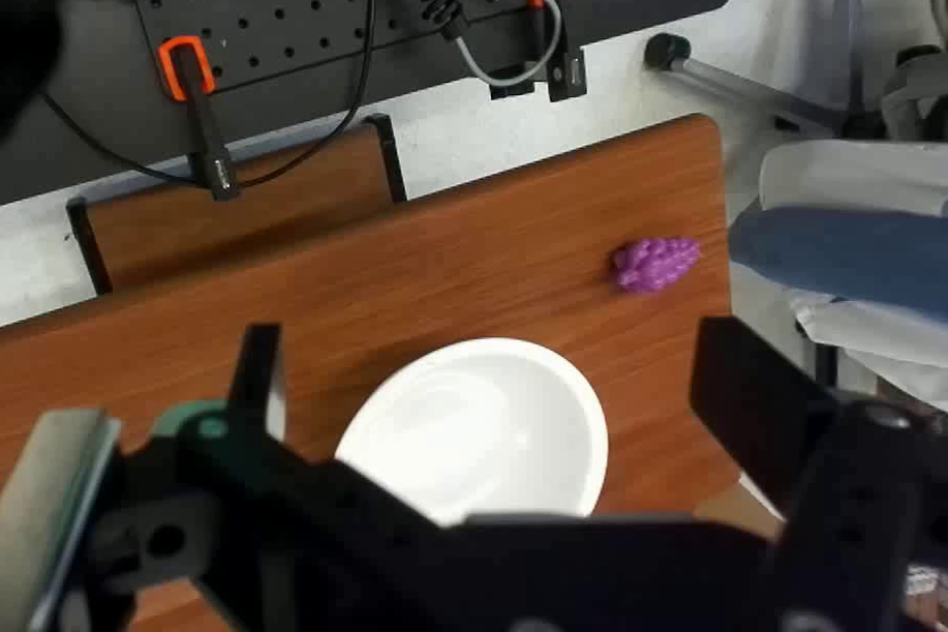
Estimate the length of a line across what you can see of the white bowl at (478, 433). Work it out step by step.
Actual size: about 19.4 cm
Edges: (341, 440), (605, 422)
Size in the image = sqrt((605 - 341)^2 + (440 - 422)^2) = 265 px
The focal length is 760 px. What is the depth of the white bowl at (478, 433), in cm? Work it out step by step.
Depth = focal length * actual size / size in the image = 760 * 19.4 / 265 = 55.6 cm
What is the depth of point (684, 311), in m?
0.63
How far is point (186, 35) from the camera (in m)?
0.51
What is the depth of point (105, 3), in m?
0.49
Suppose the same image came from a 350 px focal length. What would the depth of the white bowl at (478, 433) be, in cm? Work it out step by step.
Depth = focal length * actual size / size in the image = 350 * 19.4 / 265 = 25.6 cm
